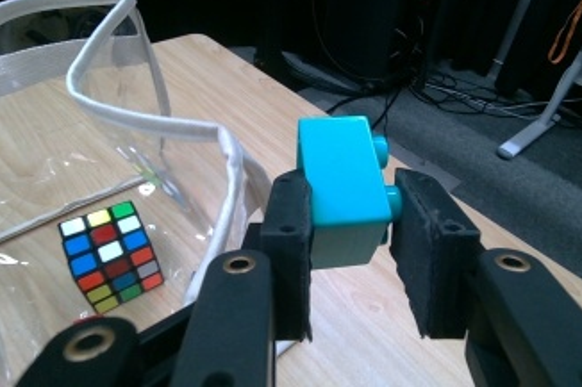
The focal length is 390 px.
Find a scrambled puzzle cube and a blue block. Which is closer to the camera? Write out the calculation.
Scrambled puzzle cube: at (108, 248), depth ~ 28.7 cm
Blue block: at (341, 159), depth ~ 8.8 cm
Compare the depths: 8.8 < 28.7
Closer: blue block
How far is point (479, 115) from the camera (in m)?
1.802
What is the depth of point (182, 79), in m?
0.575
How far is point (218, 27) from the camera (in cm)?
163.4
